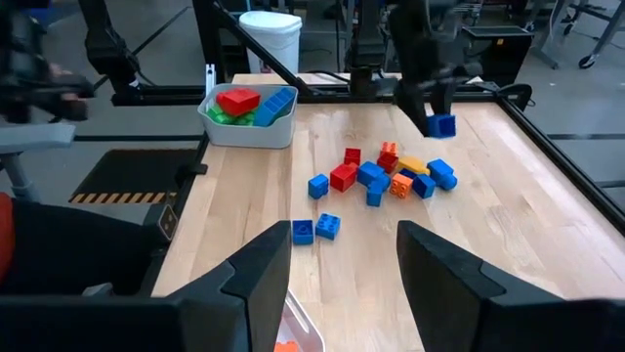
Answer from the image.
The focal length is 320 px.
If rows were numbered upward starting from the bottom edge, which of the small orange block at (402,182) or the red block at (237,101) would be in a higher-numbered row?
The red block

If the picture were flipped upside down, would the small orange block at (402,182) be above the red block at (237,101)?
Yes

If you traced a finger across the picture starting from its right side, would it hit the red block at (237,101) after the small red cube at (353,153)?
Yes

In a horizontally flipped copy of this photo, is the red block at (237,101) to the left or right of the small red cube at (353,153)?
Right

